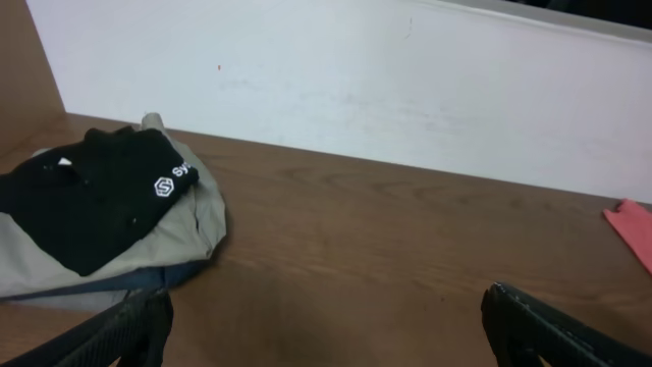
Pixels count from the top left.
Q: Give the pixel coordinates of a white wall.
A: x=357, y=93
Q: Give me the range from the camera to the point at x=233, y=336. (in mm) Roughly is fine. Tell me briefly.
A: 431 millimeters from the camera.
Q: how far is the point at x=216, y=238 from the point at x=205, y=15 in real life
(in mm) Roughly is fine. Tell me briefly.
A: Somewhere around 429 millimeters.
